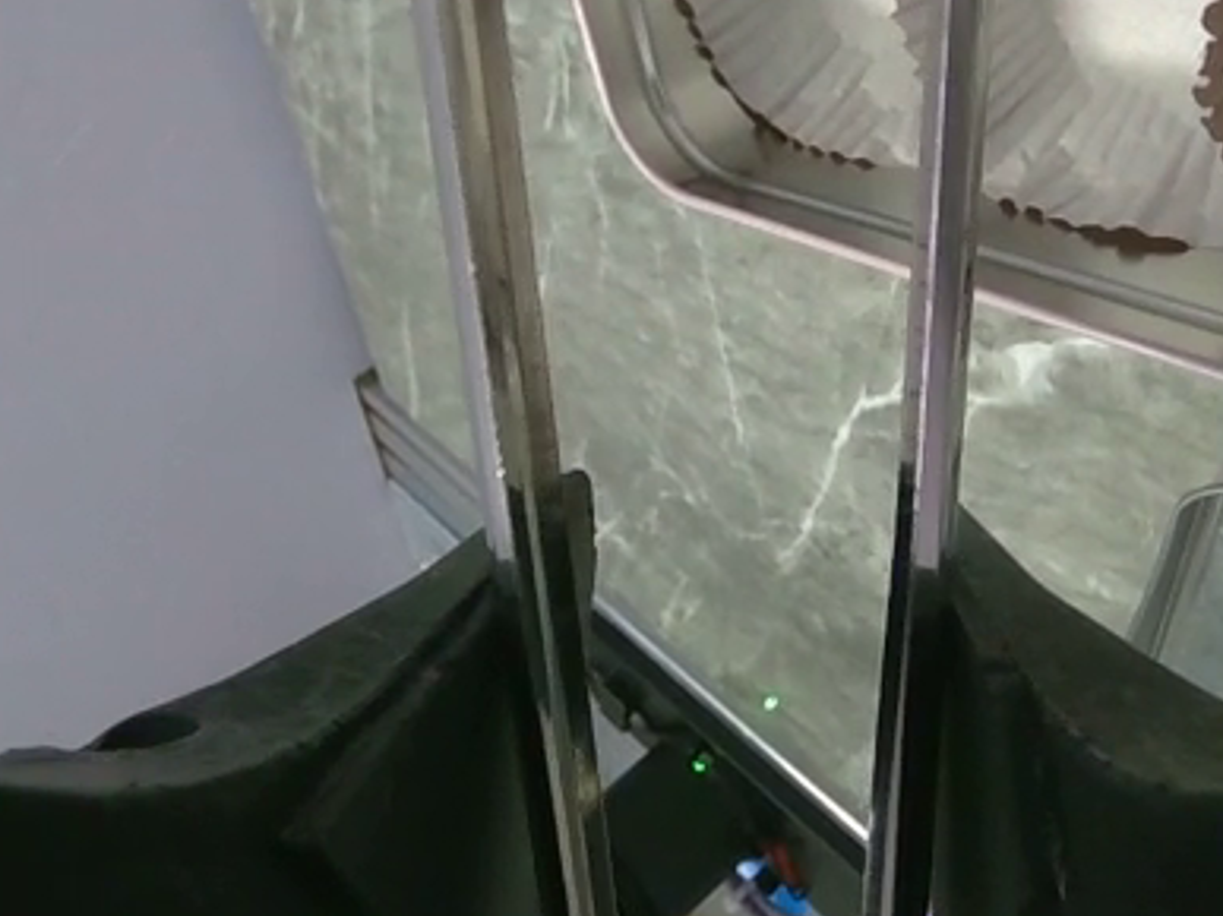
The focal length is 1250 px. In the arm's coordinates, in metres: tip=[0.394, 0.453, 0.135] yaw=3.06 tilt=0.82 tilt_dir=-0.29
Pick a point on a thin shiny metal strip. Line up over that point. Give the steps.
Thin shiny metal strip: pixel (513, 349)
Going straight down, the gripper lands at: (1078, 268)
Offset right in the picture ≈ 0.008 m (measured parallel to the ground, though from here the point appears left of the landing spot)
Offset up in the picture ≈ 0.048 m (measured parallel to the ground, though from here the point appears below the landing spot)
Picture right, in the arm's axes = (cos(yaw), sin(yaw)) = (cos(3.06), sin(3.06)) = (-0.997, 0.082)
Picture up, in the arm's axes = (-sin(yaw), cos(yaw)) = (-0.082, -0.997)
Move = offset right × picture right + offset up × picture up = 0.008 × (-0.997, 0.082) + 0.048 × (-0.082, -0.997) = (-0.012, -0.047) m
Target = tip + move = (0.394, 0.453) + (-0.012, -0.047) = (0.382, 0.406) m
Distance to move = √((-0.012)² + (-0.047)²) = 0.049 m
Lined up before moving (within 0.02 m)? 0.049 ≥ 0.02, so no
